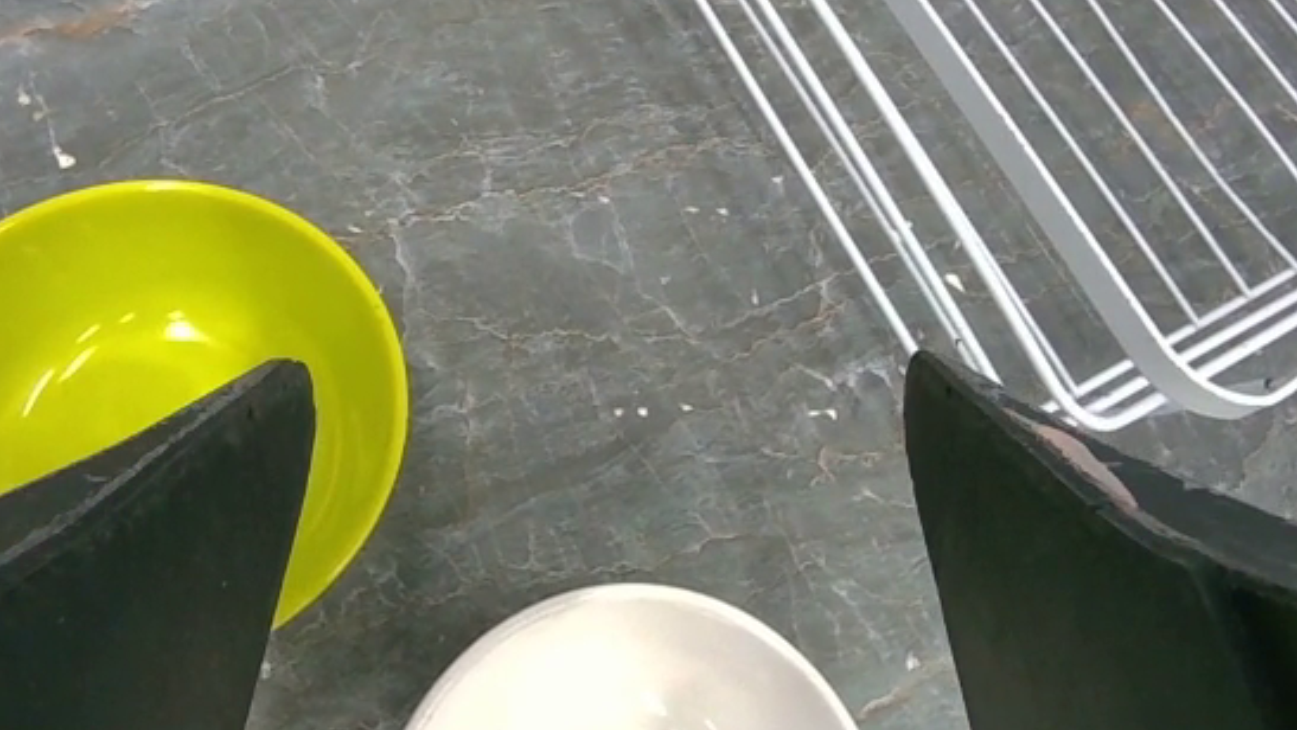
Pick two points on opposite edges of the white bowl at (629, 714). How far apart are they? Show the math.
True span ~ 9.1 cm
Edges: (423, 701), (840, 701)
Apparent span = 840 - 423 = 417 px
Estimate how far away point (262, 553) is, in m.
0.127
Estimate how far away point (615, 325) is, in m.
0.314
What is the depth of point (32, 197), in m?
0.289
